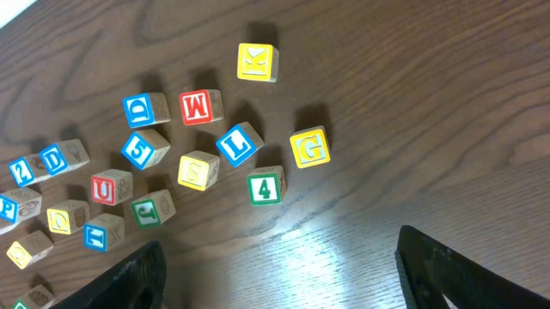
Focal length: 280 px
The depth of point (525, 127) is 9.2 in.
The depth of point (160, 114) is 11.1 in.
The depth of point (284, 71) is 10.5 in.
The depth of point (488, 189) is 9.8 in.
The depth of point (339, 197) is 11.0 in.
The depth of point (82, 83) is 12.5 in.
